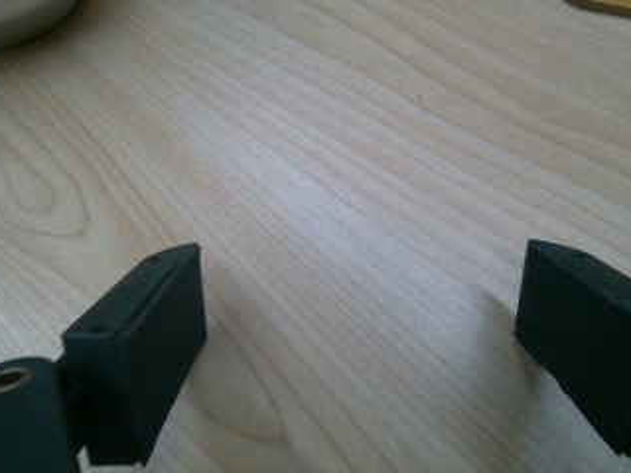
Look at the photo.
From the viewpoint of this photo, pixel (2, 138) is 133 mm away.
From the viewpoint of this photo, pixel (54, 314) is 105 mm away.
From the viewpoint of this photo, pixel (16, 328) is 104 mm away.
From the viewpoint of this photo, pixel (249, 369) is 98 mm away.
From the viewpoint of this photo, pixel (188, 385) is 97 mm away.
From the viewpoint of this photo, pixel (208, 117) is 136 mm away.
